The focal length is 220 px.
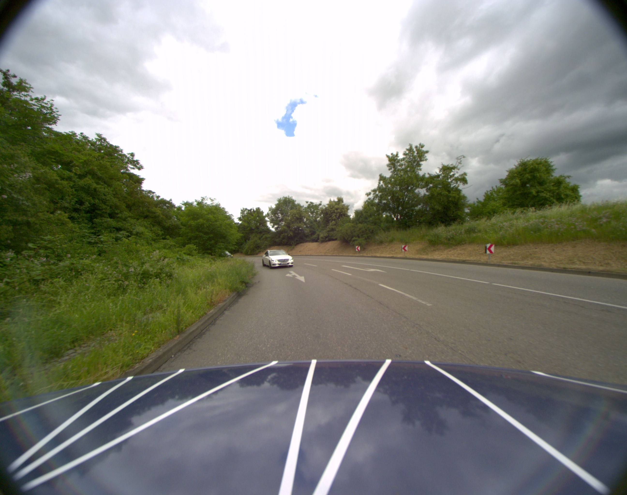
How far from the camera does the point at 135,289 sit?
20.0 feet

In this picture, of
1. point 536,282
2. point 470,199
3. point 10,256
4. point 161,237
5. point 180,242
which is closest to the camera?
point 10,256

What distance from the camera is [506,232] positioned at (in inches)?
538

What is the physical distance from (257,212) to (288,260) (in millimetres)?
33586

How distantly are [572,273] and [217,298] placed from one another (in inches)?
485

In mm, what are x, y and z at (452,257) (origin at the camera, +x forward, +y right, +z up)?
(15645, 9775, -504)

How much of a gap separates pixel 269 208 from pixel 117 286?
39.0 m

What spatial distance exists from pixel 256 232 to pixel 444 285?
141 feet

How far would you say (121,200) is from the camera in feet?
44.8

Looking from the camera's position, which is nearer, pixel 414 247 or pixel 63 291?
pixel 63 291

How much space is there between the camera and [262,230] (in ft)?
155

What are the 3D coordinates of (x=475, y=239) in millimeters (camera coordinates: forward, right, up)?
(15590, 11365, 707)

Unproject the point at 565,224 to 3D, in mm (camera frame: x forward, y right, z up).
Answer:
(11352, 12949, 1334)

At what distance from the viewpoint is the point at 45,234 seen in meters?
6.92

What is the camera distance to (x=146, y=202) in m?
14.5

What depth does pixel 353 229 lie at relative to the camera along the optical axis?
28.0m

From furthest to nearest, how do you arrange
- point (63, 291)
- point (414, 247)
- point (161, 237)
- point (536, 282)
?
1. point (414, 247)
2. point (161, 237)
3. point (536, 282)
4. point (63, 291)

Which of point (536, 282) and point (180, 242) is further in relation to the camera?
point (180, 242)

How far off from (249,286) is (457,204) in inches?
836

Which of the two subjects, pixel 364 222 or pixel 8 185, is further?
pixel 364 222

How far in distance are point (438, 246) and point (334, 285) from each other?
1329 cm

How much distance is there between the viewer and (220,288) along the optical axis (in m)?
7.54

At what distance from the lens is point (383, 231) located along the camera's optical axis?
25.3 metres
